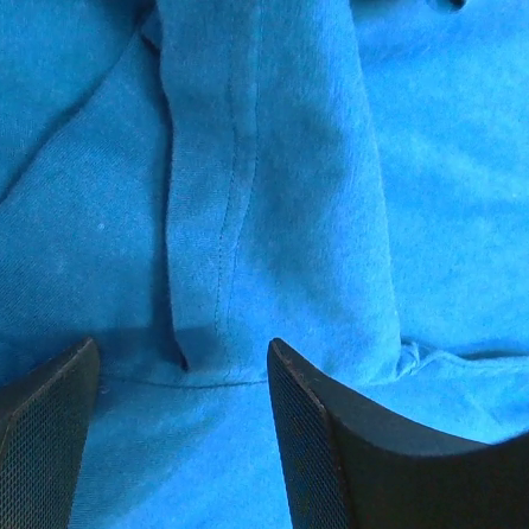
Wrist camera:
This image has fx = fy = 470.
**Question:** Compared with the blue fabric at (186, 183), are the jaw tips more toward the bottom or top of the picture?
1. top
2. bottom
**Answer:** 2. bottom

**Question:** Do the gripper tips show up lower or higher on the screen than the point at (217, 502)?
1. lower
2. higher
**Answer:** 2. higher

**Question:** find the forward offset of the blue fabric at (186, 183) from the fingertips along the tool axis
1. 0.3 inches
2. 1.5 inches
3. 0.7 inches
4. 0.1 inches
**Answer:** 2. 1.5 inches

